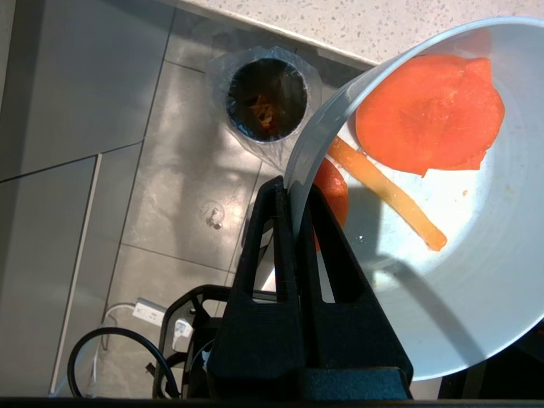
**the trash bin at pixel (265, 99) further than 0.4 meters from cam
Yes or no?**
Yes.

**How far back from the lens is the dish at pixel (511, 237) in metres? A rough figure will do.**
0.17 meters.

**From where the camera is, is the spot at (358, 23) the more distant one compared to the spot at (425, 256)? Yes or no?**
Yes.

**Work out which of the spot at (26, 170) and the spot at (148, 285) is closer to the camera.**
The spot at (26, 170).

**what's the real distance the spot at (358, 23) to the dish at pixel (511, 237)
In metres, please. A rough figure will do.**
0.25 meters.

**please estimate depth for the spot at (109, 198)
In metres, please. A rough figure will do.**
0.88 meters.

**What is the direct line distance between the trash bin at pixel (265, 99) and the spot at (109, 198) in metres? A rough figure will do.**
0.46 meters.

**Judge whether the spot at (105, 60) lies more than 0.79 meters away from the camera. Yes or no?**
No.

